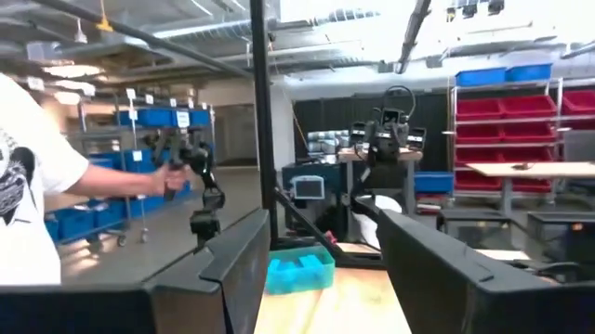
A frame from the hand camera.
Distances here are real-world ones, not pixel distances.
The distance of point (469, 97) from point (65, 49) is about 5.9 meters.
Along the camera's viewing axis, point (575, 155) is 3.3 meters out.
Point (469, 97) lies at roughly 4.1 meters from the camera.
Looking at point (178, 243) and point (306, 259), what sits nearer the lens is point (306, 259).
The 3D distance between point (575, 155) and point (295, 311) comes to 4.0 meters.
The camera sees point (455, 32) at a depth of 4.2 meters.
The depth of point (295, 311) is 0.7 meters.
